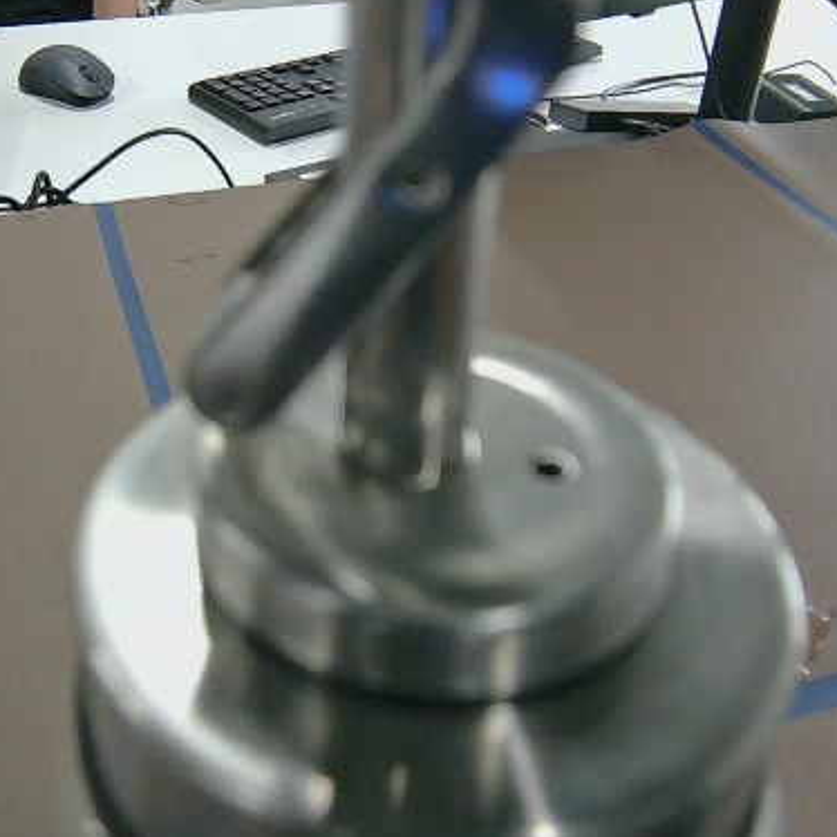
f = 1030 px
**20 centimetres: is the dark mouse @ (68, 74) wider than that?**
No

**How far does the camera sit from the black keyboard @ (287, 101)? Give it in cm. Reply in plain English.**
Seen from the camera, the black keyboard @ (287, 101) lies at a depth of 96.4 centimetres.

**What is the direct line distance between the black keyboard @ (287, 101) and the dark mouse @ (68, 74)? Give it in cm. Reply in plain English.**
The distance separating the black keyboard @ (287, 101) and the dark mouse @ (68, 74) is roughly 22.1 centimetres.

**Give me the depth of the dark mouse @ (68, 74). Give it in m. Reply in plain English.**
From where the picture was taken, the dark mouse @ (68, 74) is about 1.008 metres away.

